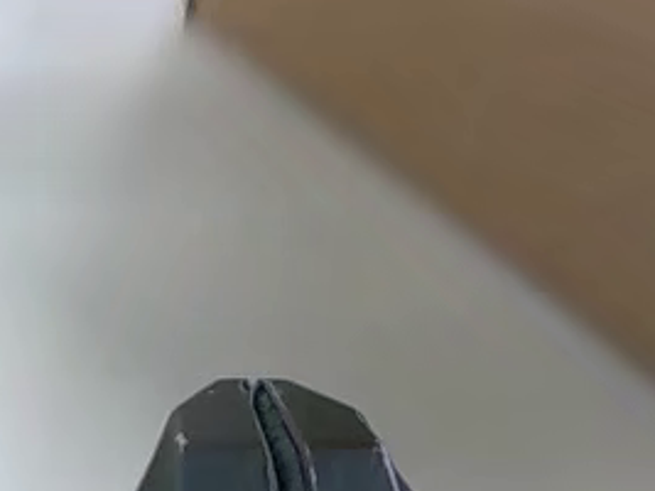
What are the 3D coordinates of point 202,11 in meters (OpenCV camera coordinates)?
(-0.019, -0.034, 0.144)

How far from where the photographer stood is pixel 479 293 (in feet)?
0.461

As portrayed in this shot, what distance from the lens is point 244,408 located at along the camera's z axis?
81 millimetres

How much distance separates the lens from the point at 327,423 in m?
0.078

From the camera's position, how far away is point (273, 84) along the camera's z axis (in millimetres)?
145

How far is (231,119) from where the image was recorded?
0.461 feet

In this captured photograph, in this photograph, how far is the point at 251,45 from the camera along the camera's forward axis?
143 mm

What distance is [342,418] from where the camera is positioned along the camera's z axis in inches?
3.10

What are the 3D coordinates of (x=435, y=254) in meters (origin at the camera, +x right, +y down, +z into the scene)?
(0.015, 0.001, 0.141)

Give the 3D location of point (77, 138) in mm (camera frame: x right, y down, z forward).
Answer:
(-34, -15, 131)

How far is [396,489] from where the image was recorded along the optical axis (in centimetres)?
7.1

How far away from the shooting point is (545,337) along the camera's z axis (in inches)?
5.53
